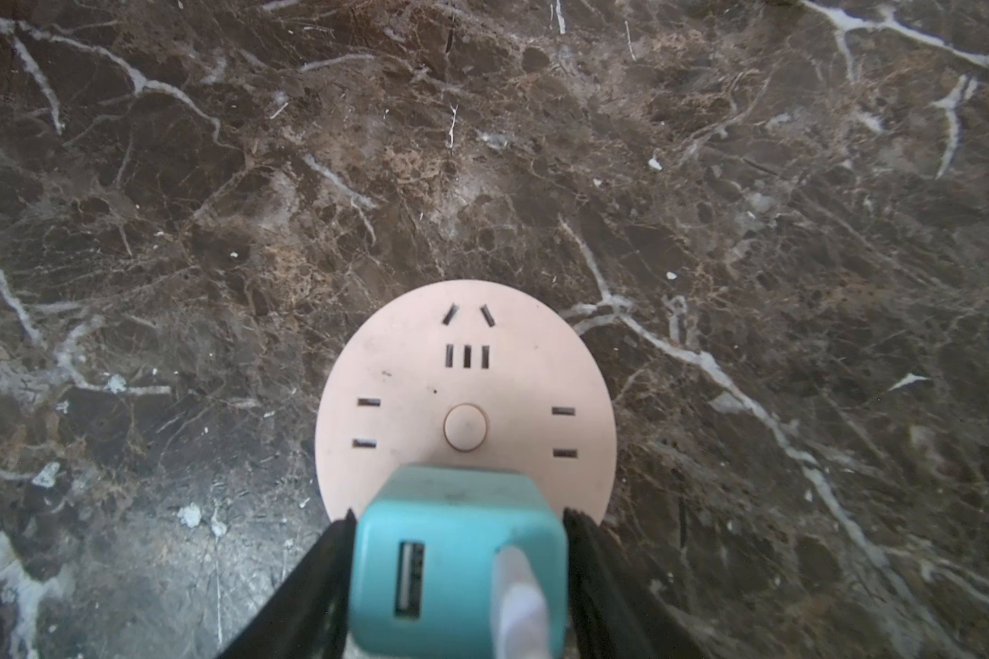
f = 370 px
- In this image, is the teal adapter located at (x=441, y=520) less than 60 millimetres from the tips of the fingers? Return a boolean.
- True
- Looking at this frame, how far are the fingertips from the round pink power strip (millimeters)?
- 46 millimetres
